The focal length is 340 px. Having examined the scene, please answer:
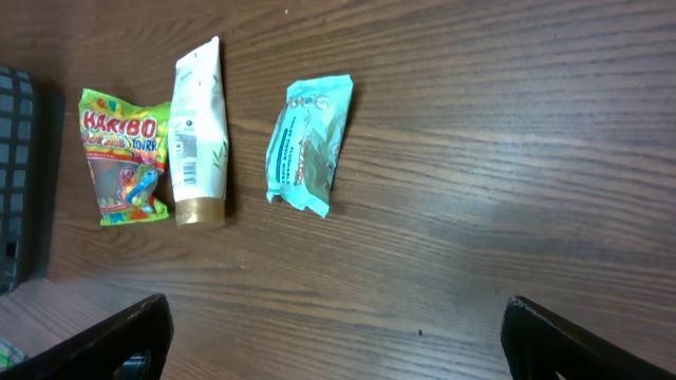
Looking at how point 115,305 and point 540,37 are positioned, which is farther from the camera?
point 115,305

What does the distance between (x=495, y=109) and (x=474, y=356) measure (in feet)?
0.644

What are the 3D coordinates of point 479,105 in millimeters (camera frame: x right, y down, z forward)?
(115, -66, 272)

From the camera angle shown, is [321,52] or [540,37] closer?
[540,37]

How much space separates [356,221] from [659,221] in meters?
0.215

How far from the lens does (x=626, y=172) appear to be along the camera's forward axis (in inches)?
9.04

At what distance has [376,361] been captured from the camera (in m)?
0.307

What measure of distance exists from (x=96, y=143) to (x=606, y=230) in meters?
0.537

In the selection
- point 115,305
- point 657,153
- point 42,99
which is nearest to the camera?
point 657,153

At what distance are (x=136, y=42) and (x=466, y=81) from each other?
44.2 cm

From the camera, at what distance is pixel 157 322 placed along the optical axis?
0.291 feet

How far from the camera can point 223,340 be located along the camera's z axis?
0.390 meters

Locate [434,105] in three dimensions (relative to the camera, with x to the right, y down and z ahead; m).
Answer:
(0.084, -0.070, 0.288)

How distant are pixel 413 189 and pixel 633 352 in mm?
184

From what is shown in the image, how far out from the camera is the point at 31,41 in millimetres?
602

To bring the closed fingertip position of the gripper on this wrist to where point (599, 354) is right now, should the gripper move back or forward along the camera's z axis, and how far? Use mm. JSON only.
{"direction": "back", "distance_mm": 33}

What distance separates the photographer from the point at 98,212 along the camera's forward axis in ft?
1.650

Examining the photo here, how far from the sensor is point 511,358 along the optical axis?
9.0 centimetres

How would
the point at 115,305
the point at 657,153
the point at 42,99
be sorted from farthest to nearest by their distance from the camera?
1. the point at 42,99
2. the point at 115,305
3. the point at 657,153

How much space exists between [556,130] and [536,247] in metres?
0.087

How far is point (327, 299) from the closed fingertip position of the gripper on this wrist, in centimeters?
24.6

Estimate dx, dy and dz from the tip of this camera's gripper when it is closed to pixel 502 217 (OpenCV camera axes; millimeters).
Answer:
(130, -12, 169)

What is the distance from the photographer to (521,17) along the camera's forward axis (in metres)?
0.259

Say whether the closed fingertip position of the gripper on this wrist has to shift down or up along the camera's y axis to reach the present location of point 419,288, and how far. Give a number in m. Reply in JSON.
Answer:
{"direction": "down", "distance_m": 0.051}

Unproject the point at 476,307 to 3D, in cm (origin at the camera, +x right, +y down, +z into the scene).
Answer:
(11.3, 9.5, 27.1)

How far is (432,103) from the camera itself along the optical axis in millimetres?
289
